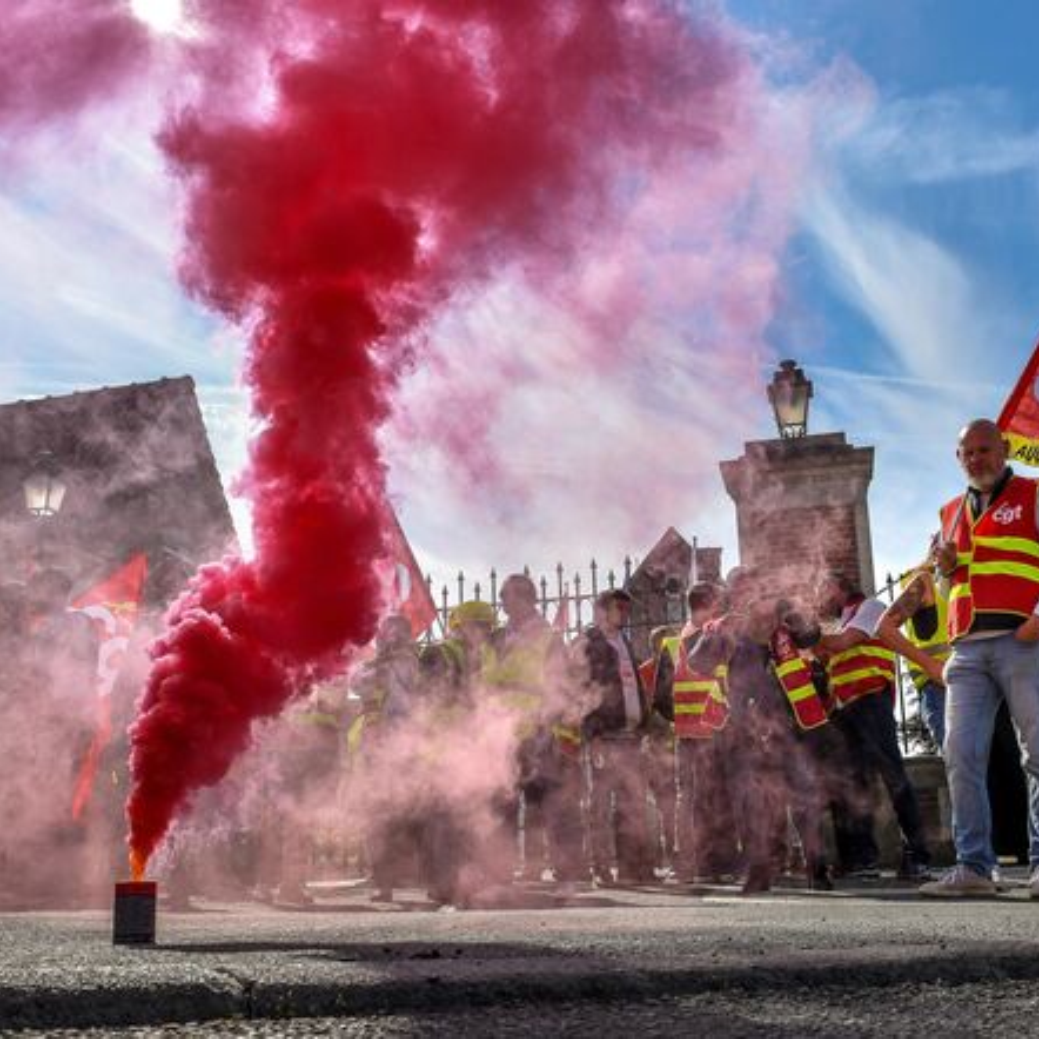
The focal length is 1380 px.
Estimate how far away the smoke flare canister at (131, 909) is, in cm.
371.3
